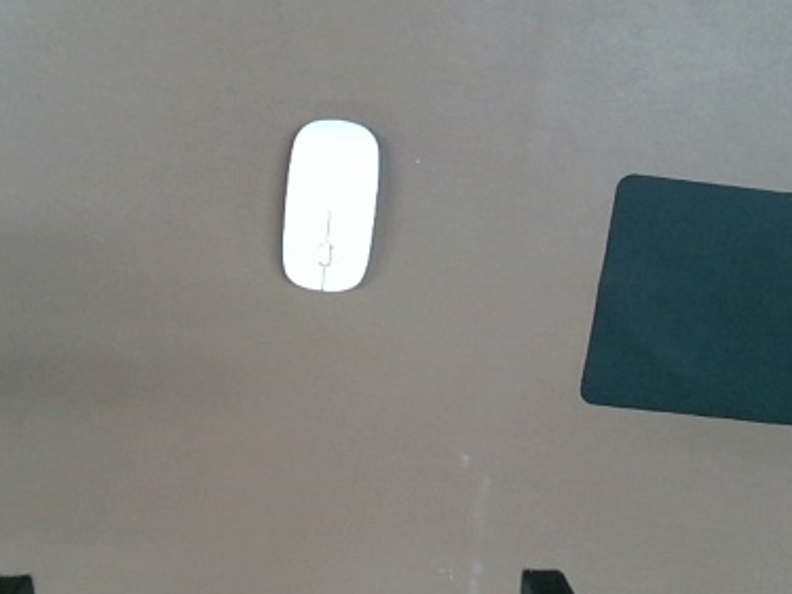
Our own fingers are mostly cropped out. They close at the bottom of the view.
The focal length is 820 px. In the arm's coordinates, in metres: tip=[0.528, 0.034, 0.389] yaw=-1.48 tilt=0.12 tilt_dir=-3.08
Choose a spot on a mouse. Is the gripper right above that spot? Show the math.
Mouse: at (334, 153)
Where the gripper would land: (320, 249)
Gap right in the picture ≈ 0.011 m
Gap up in the picture ≈ 0.062 m
Picture right, in the arm's axes = (cos(yaw), sin(yaw)) = (cos(-1.48), sin(-1.48)) = (0.091, -0.996)
Picture up, in the arm's axes = (-sin(yaw), cos(yaw)) = (0.996, 0.091)
Move = gap right × picture right + gap up × picture up = 0.011 × (0.091, -0.996) + 0.062 × (0.996, 0.091) = (0.063, -0.005) m
New position = tip + move = (0.528, 0.034) + (0.063, -0.005) = (0.591, 0.029) m
Distance to move = √(0.063² + (-0.005)²) = 0.063 m
Lined up (within 0.02 m)? 0.063 ≥ 0.02, so no
